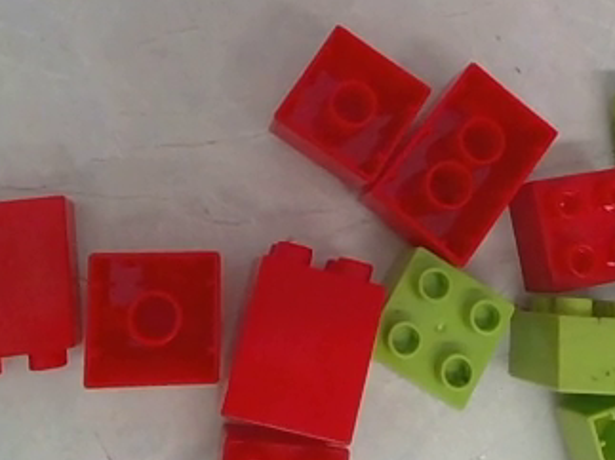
<question>Would a gripper starting at the right edge of the image have less or more risk of hitting the smooth-sided red lego at (4, 253) than one at the left edge?</question>
<answer>less</answer>
<question>To slide the smooth-sided red lego at (4, 253) away from the centre of the photo, which side of it should you push on, left or right?</question>
<answer>right</answer>
